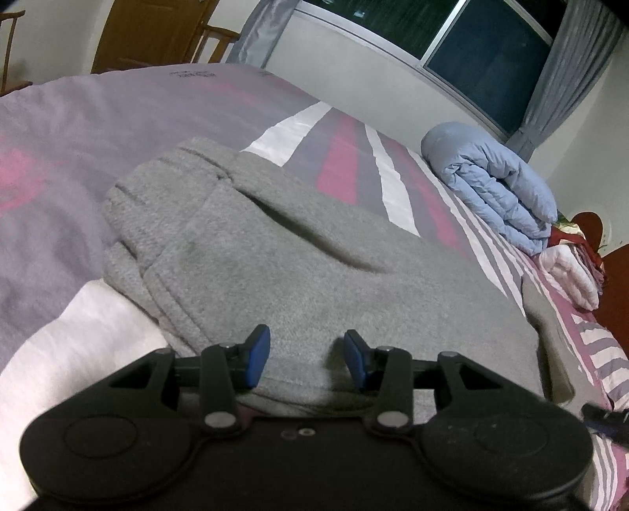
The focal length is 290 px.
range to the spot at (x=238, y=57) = 1247 mm
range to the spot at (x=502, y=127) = 1495 mm
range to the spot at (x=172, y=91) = 376 mm
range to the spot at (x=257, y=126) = 418 mm
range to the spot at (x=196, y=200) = 162 mm
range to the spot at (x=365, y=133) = 888 mm
